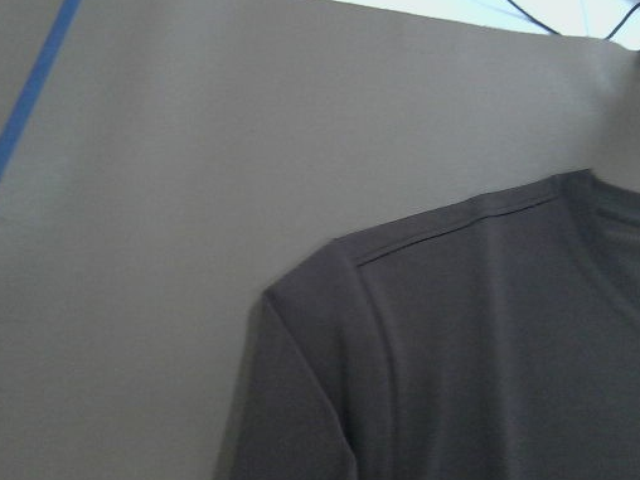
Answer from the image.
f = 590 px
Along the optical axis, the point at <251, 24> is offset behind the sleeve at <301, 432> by 121 mm.
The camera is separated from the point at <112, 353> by 259 mm.
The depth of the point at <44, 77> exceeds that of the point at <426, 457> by 74 mm.
